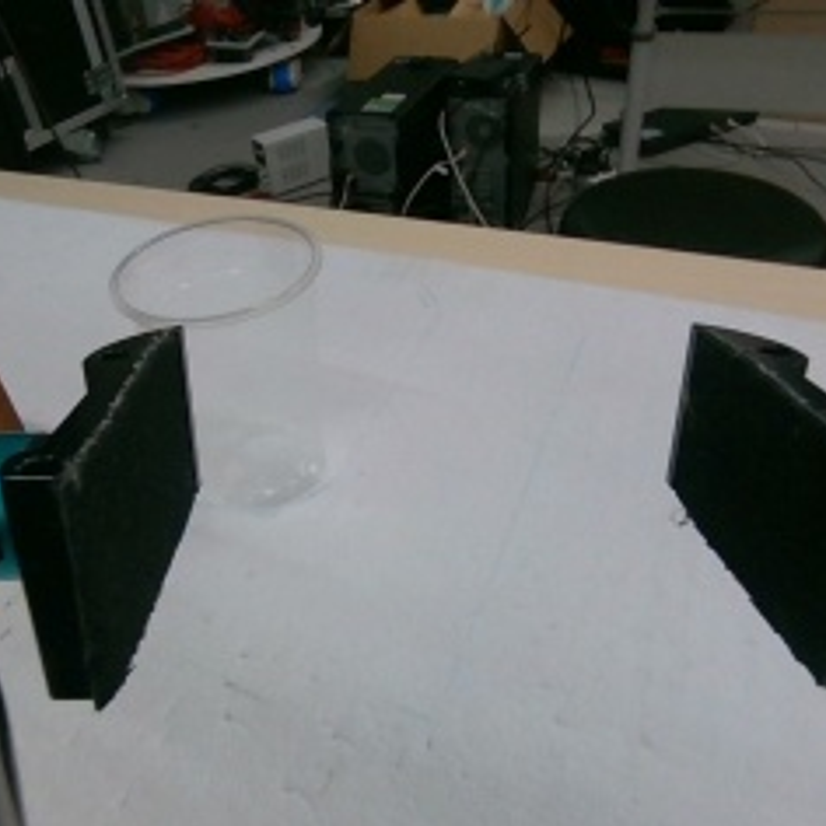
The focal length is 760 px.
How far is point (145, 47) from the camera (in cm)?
262.5
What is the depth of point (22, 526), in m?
0.073
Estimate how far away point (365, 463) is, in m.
0.310
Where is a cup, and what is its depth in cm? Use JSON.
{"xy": [218, 278], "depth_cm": 28.0}
